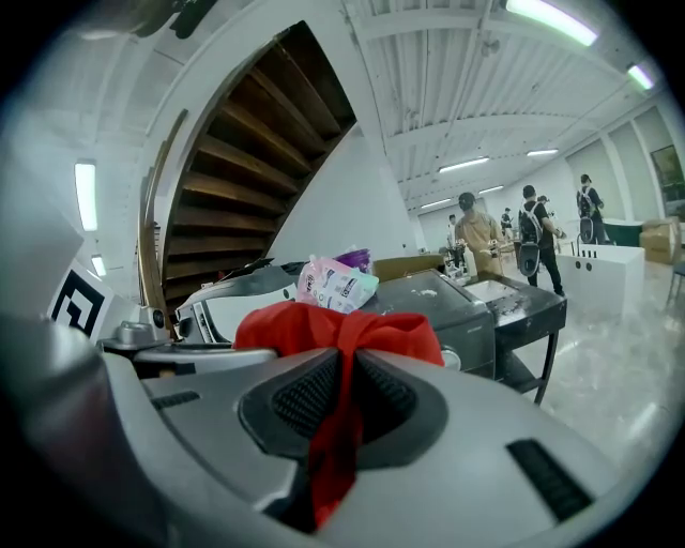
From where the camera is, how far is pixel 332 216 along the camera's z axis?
1.699 metres

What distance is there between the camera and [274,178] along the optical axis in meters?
1.308

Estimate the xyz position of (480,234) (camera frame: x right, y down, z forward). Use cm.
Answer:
(121.4, -32.2, 122.7)

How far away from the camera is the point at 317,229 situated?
1.753 meters

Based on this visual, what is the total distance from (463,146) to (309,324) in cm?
379.4

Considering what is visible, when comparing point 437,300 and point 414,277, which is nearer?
point 437,300

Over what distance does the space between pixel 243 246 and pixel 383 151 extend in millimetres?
2184

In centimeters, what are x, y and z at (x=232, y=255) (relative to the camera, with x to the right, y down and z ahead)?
(-136.3, -17.4, 166.9)

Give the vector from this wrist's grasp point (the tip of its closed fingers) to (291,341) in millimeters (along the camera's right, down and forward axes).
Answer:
(-39, 6, 15)

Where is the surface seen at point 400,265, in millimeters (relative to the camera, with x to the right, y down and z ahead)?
(381, -29, 1133)

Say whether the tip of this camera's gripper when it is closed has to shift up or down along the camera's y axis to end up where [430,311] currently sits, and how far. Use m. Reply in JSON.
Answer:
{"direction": "down", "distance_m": 0.027}

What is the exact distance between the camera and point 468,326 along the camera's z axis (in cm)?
20.8

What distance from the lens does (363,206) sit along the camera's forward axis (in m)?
1.641

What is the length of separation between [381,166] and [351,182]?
0.465 metres

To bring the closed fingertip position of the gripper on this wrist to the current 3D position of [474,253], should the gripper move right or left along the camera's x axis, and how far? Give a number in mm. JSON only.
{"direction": "right", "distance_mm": 1156}

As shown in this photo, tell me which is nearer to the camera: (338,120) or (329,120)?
(329,120)

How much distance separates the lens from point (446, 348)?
0.215m

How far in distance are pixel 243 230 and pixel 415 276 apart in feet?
5.707

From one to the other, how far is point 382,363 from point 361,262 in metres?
0.511

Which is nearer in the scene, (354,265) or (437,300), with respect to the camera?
(437,300)

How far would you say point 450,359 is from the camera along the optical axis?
0.658ft

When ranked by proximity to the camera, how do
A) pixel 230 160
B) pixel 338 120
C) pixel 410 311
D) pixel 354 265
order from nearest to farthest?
pixel 410 311 → pixel 354 265 → pixel 230 160 → pixel 338 120

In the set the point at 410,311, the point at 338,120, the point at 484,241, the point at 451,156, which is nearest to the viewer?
the point at 410,311

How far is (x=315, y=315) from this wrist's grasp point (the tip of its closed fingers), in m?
0.036

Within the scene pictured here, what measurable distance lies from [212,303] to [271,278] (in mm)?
296

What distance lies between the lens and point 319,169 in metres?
1.630

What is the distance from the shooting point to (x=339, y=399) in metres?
0.101
